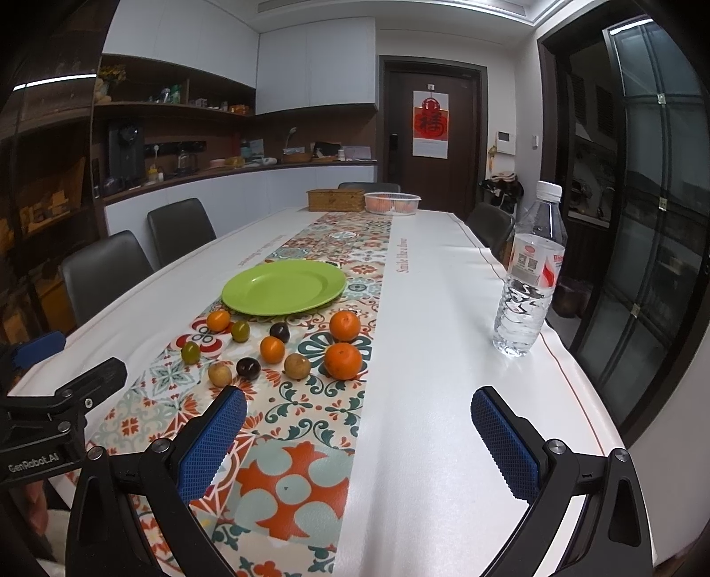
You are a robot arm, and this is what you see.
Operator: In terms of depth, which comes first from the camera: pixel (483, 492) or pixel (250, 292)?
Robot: pixel (483, 492)
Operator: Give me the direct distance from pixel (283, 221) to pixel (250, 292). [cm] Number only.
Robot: 65.3
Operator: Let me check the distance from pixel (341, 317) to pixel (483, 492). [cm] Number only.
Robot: 25.4
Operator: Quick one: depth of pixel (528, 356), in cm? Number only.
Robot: 31.9
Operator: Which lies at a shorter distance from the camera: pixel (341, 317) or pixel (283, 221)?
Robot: pixel (341, 317)
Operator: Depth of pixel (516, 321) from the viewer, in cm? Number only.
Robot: 29.4
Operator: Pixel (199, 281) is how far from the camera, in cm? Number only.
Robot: 52.2
